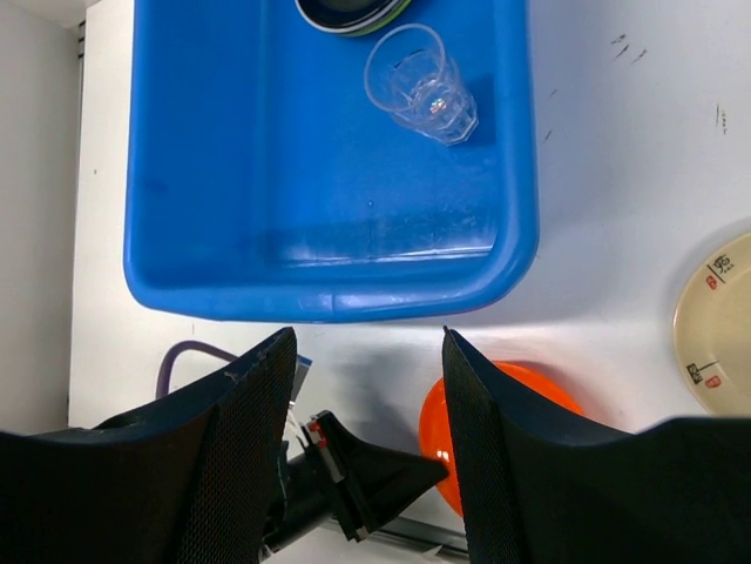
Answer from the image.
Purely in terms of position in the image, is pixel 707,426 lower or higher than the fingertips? Lower
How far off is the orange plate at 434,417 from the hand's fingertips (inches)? Roughly 11.3 in
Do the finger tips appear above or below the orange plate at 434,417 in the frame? Above
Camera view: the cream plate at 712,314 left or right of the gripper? Right
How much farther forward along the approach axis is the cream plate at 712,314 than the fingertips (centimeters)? Roughly 10.2 cm
